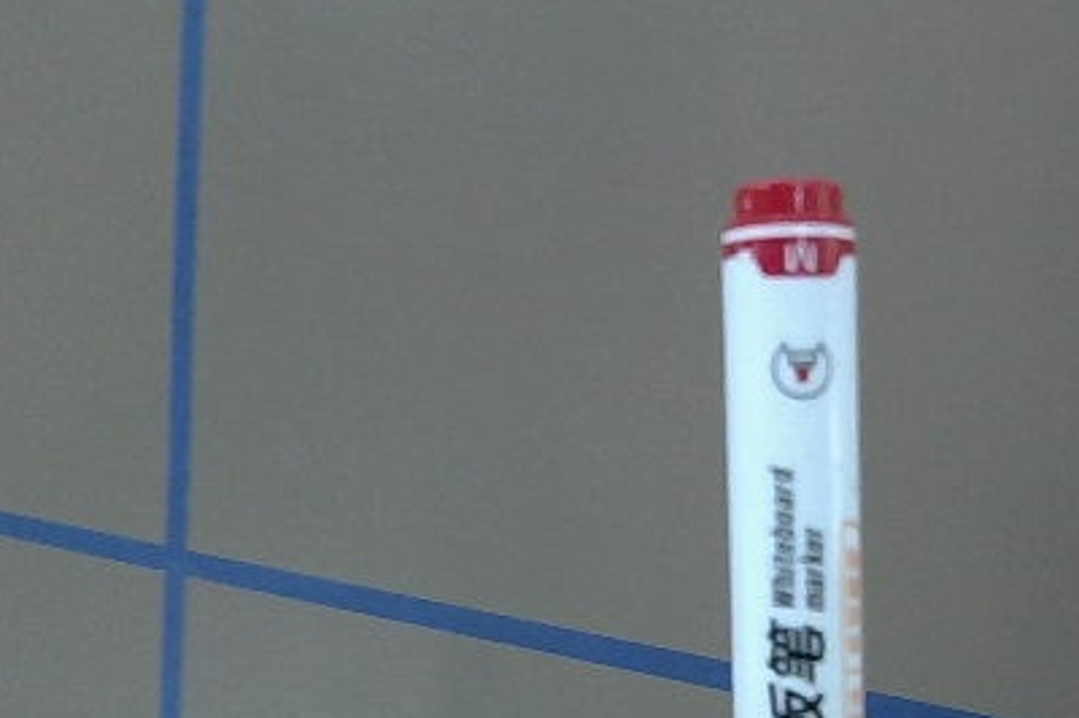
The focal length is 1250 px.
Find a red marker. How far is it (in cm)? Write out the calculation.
Pixel: (789, 265)
Edge pixels: (732, 626), (861, 624)
Apparent span = sqrt((861 - 732)^2 + (626 - 624)^2) = 129 px
Real span: about 1.4 cm
Depth = focal length * real span / apparent span = 1250 * 1.4 / 129 = 13.6 cm
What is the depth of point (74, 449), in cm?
49.3
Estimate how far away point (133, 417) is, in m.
0.482
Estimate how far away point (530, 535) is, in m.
0.430
